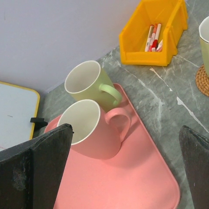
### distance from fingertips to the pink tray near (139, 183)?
About 19.5 centimeters.

